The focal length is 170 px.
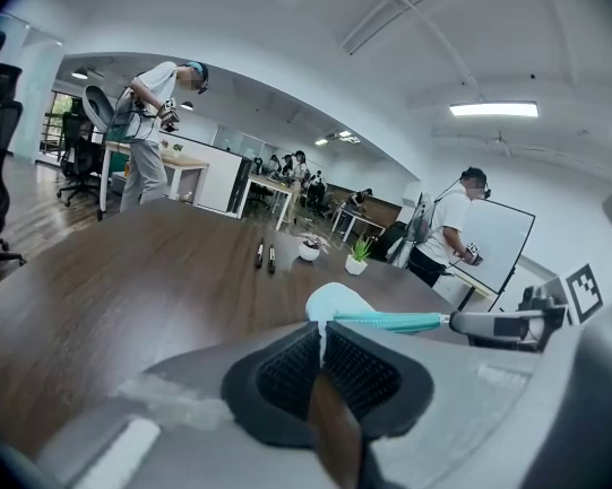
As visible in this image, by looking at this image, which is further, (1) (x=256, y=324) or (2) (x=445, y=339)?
(2) (x=445, y=339)

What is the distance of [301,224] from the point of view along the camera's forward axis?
3978mm

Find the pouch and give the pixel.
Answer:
(337, 304)

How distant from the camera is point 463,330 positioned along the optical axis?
5.26 inches

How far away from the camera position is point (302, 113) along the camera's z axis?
4068 millimetres

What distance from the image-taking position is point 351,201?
14.068 feet

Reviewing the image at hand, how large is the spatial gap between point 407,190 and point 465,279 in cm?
228.1

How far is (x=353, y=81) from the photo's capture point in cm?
204.2

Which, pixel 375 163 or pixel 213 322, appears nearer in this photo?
pixel 213 322

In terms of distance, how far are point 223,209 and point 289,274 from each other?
2456 mm

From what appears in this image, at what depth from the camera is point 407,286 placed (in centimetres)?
61.8

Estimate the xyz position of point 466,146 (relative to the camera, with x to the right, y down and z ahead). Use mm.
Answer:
(3048, -1864, 2159)

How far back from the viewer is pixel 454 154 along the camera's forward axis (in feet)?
8.059

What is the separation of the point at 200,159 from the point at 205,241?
2422 millimetres

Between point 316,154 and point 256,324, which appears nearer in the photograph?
point 256,324

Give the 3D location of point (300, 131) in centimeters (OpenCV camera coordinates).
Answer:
(-20.1, -326.5, 435.4)

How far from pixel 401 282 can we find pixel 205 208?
8.756ft

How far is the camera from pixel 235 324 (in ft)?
0.719
